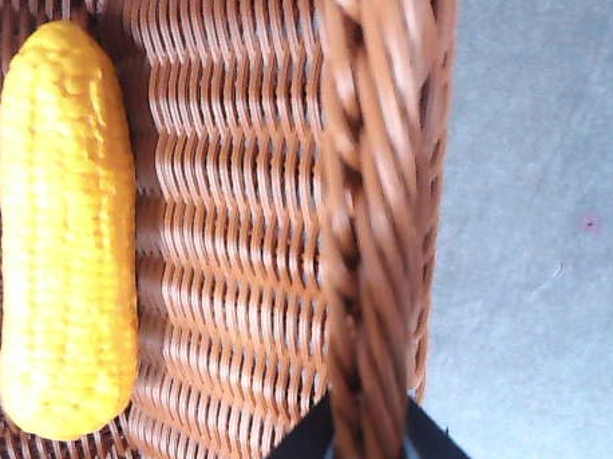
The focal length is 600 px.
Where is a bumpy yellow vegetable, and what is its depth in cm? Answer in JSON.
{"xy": [66, 232], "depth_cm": 20.5}
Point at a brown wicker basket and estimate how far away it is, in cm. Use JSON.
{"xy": [371, 169], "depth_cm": 9.8}
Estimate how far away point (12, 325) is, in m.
0.207
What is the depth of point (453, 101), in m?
0.300
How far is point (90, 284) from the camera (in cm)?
21.0
